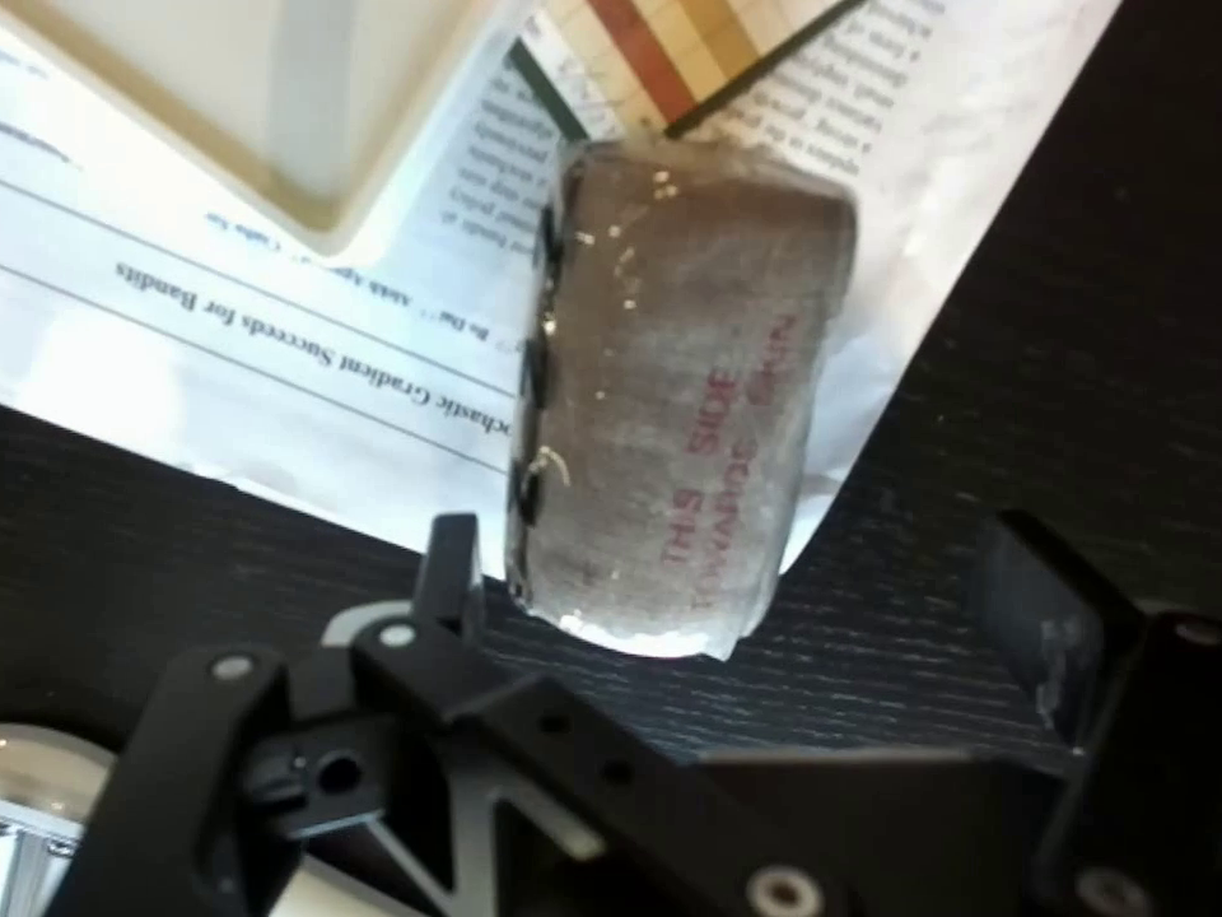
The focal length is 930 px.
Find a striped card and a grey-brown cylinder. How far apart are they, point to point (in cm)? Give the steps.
Striped card: pixel (649, 57), depth: about 16.3 cm
Grey-brown cylinder: pixel (680, 395), depth: about 14.0 cm
Offset in the image plane: about 6.1 cm
Depth offset = 16.3 - 14.0 = 2.3 cm
Distance = sqrt(offset in the image plane^2 + depth offset^2) = sqrt(6.1^2 + 2.3^2) = 6.5 cm
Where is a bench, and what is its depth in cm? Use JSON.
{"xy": [1166, 343], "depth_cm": 18.6}
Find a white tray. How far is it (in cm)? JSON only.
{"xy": [427, 143], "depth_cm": 17.0}
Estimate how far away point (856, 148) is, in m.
0.170
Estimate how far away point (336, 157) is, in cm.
16.1
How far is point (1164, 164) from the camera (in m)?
0.173
